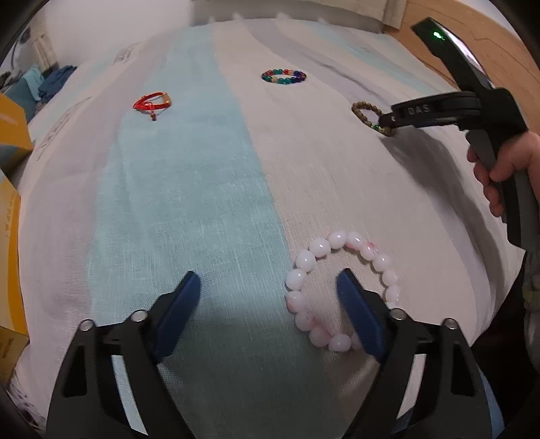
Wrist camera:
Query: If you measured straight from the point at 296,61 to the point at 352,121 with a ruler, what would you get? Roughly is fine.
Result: 25 cm.
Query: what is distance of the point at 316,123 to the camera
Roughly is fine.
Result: 19 cm.
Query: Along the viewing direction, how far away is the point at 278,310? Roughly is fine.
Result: 10 cm.
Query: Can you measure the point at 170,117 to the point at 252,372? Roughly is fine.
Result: 24 cm.
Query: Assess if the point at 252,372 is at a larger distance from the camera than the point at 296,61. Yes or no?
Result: No.
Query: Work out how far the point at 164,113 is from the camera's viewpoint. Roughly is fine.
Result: 19 cm.
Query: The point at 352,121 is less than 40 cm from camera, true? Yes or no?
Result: Yes.
